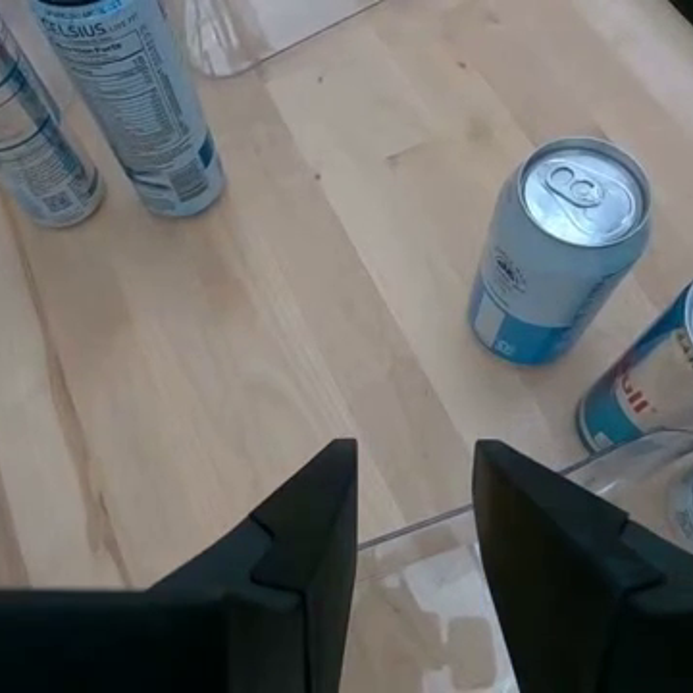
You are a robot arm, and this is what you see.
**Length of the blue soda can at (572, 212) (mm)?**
About 118 mm.

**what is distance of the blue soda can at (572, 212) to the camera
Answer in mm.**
Its depth is about 249 mm.

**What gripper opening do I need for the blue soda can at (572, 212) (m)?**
It measures about 0.063 m.

